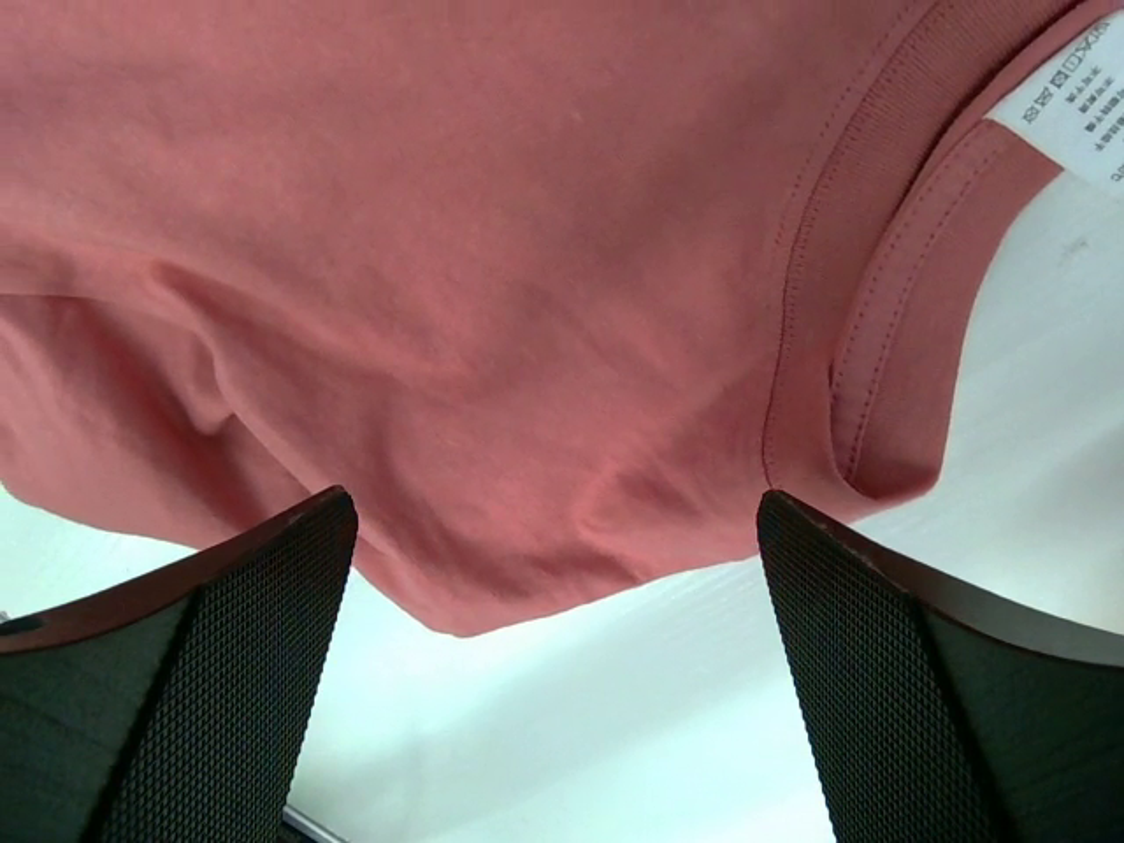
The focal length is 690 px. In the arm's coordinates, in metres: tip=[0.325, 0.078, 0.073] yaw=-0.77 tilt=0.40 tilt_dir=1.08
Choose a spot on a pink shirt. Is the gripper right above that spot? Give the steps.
Pink shirt: at (559, 276)
Going straight down, the gripper lands at: (578, 390)
Offset right in the picture ≈ -0.006 m
Offset up in the picture ≈ 0.033 m
Picture right, in the arm's axes = (cos(yaw), sin(yaw)) = (cos(-0.77), sin(-0.77)) = (0.718, -0.696)
Picture up, in the arm's axes = (-sin(yaw), cos(yaw)) = (0.696, 0.718)
Move = offset right * picture right + offset up * picture up = -0.006 * (0.718, -0.696) + 0.033 * (0.696, 0.718) = (0.019, 0.028) m
Target = tip + move = (0.325, 0.078) + (0.019, 0.028) = (0.344, 0.106) m
Length of the move = sqrt(0.019^2 + 0.028^2) = 0.034 m
Lined up (within 0.02 m)? 0.034 >= 0.02, so no
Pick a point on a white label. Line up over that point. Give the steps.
White label: at (1066, 109)
Going straight down, the gripper lands at: (578, 390)
Offset right in the picture ≈ 0.107 m
Offset up in the picture ≈ 0.078 m
Picture right, in the arm's axes = (cos(yaw), sin(yaw)) = (cos(-0.77), sin(-0.77)) = (0.718, -0.696)
Picture up, in the arm's axes = (-sin(yaw), cos(yaw)) = (0.696, 0.718)
Move = offset right * picture right + offset up * picture up = 0.107 * (0.718, -0.696) + 0.078 * (0.696, 0.718) = (0.131, -0.018) m
Target = tip + move = (0.325, 0.078) + (0.131, -0.018) = (0.456, 0.060) m
Length of the move = sqrt(0.131^2 + (-0.018)^2) = 0.132 m
Lined up already (within 0.02 m)? 0.132 >= 0.02, so no
